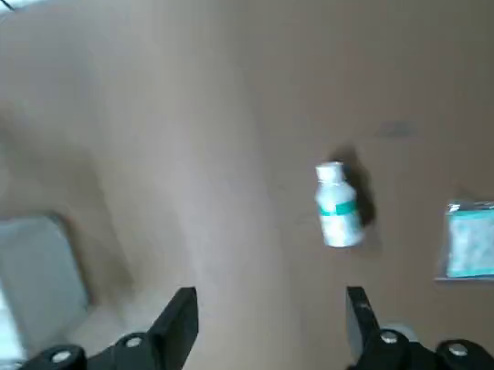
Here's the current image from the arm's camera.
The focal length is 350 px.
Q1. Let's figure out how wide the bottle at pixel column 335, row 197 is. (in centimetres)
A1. 4.5 cm

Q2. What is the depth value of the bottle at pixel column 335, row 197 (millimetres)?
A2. 419 mm

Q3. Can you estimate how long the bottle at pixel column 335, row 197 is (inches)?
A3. 4.1 in

